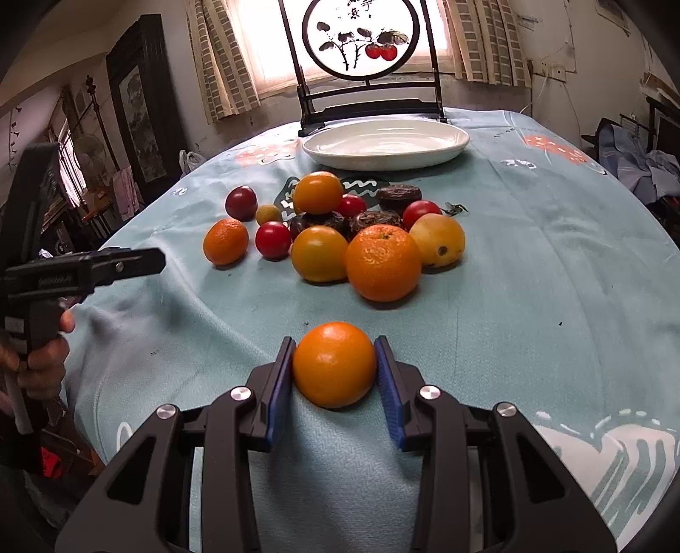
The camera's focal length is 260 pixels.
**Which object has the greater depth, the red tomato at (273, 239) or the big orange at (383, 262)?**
It would be the red tomato.

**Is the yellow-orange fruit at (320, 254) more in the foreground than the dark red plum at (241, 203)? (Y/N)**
Y

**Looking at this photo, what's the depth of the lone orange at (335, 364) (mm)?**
About 97 millimeters from the camera.

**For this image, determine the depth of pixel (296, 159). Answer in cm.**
Its depth is about 42.0 centimeters.

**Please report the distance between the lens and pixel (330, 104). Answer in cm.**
109.9 centimeters.

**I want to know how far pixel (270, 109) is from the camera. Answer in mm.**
It's 1186 millimeters away.

